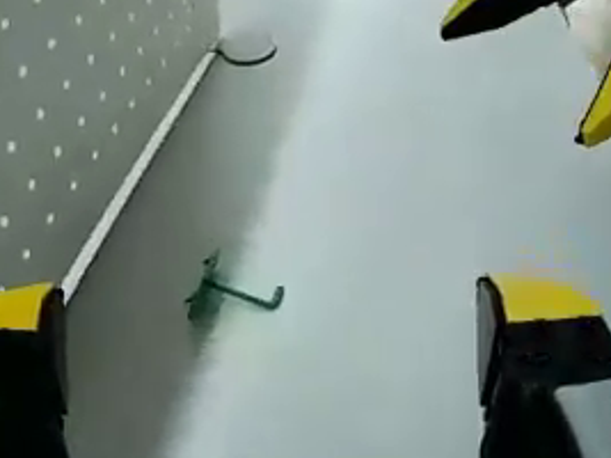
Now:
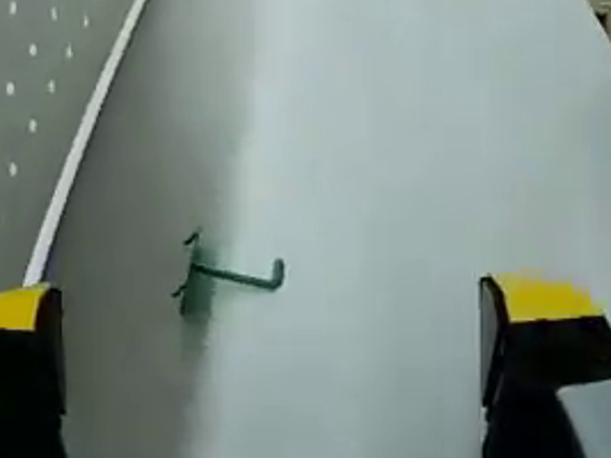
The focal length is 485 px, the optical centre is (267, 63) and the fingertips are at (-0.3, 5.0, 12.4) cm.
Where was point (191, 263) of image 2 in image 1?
[205, 278]
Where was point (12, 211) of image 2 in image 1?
[46, 251]
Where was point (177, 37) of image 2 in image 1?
[226, 107]
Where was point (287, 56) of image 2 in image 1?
[319, 126]
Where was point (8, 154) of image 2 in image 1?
[49, 201]
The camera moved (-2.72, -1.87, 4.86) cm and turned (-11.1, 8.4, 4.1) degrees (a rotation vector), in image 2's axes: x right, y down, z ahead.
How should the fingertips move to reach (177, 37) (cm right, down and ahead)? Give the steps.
Match in image 1: (226, 107)
Lens distortion: small
Corrected for the turn = (226, 107) rotated by (11.1, -8.4, -4.1) degrees = (153, 18)
Parallax in x = 153 - 177 = -24 px
Pixels from centre = 153 - 267 = -114 px
Depth = (focal length × move right - pixels from centre × move ahead) / parallax = (485 × (-2.72) - (-114) × 4.86) / (-24) = (-1319.2 - (-554.04)) / (-24) = -765.16 / (-24) = 31.9 cm
Right of the camera = (x - centre x) × depth / focal length = (177 - 267) × 31.9 / 485 = -5.9 cm
Down from the camera = (y - centre y) × depth / focal length = (37 - 63) × 31.9 / 485 = -1.7 cm
From the fingertips = (right, down, depth) - fingertips = (-5.9, -1.7, 31.9) - (-0.3, 5.0, 12.4) = (-5.6, -6.7, 19.5) cm
Would closing now pinch that exact spot? no
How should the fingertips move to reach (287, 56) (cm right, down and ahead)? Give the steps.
Match in image 1: (319, 126)
Lens distortion: small
Corrected for the turn = (319, 126) rotated by (11.1, -8.4, -4.1) degrees = (248, 30)
Parallax in x = 248 - 287 = -39 px
Pixels from centre = 248 - 267 = -19 px
Depth = (focal length × move right - pixels from centre × move ahead) / parallax = (485 × (-2.72) - (-19) × 4.86) / (-39) = (-1319.2 - (-92.34)) / (-39) = -1226.86 / (-39) = 31.5 cm
Right of the camera = (x - centre x) × depth / focal length = (287 - 267) × 31.5 / 485 = 1.3 cm
Down from the camera = (y - centre y) × depth / focal length = (56 - 63) × 31.5 / 485 = -0.5 cm
From the fingertips = (right, down, depth) - fingertips = (1.3, -0.5, 31.5) - (-0.3, 5.0, 12.4) = (1.6, -5.5, 19.1) cm
Would closing now pinch that exact spot? no
